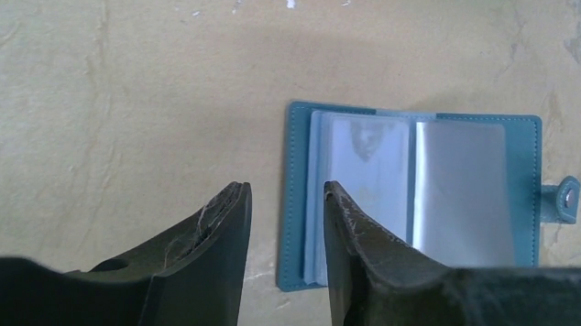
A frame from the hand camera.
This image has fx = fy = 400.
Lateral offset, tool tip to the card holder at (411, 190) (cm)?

Right 7.2 cm.

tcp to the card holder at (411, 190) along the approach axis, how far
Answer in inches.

2.0 in.

